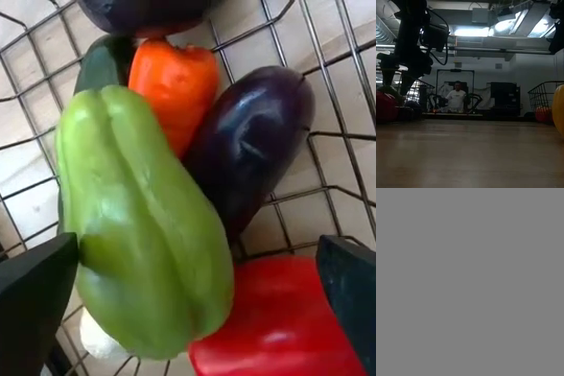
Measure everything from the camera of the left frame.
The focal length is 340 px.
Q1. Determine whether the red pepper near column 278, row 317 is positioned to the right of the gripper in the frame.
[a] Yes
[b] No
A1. [a]

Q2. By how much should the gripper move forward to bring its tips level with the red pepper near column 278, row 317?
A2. 2.3 centimeters

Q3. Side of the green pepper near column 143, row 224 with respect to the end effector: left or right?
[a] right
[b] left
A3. [b]

